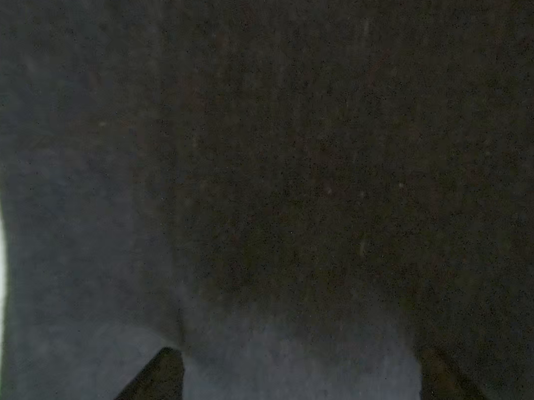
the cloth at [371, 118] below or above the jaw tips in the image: Above
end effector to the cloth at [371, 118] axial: 2 cm
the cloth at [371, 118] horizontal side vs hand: Right
